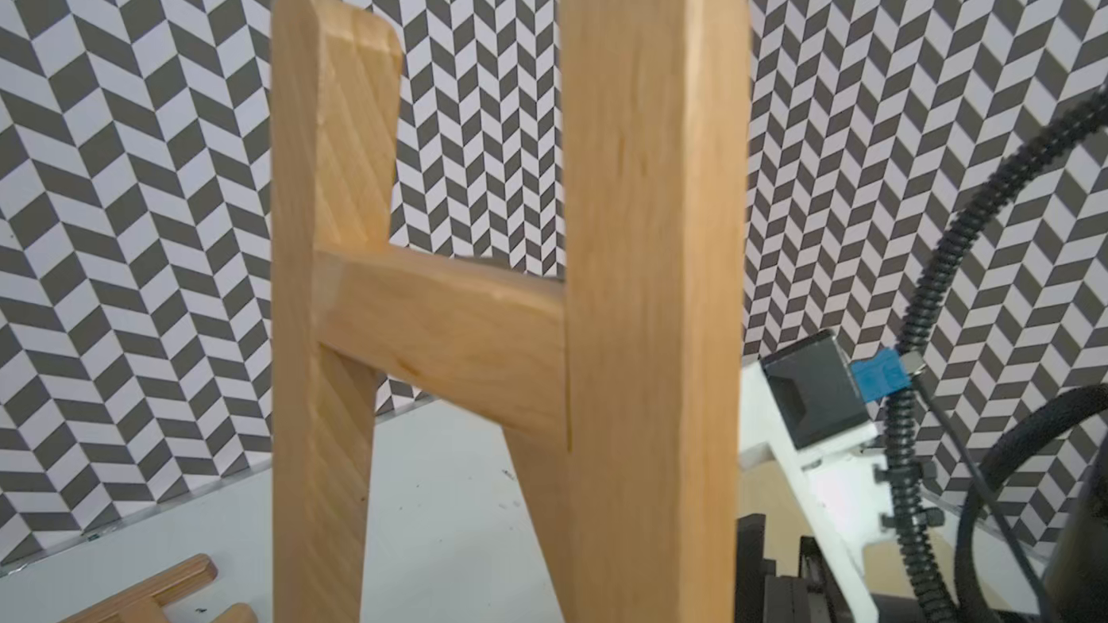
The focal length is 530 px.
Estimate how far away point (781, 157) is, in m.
0.67
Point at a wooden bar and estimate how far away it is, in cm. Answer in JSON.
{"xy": [653, 12], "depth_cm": 5.5}
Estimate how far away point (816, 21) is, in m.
0.59
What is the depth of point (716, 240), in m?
0.06
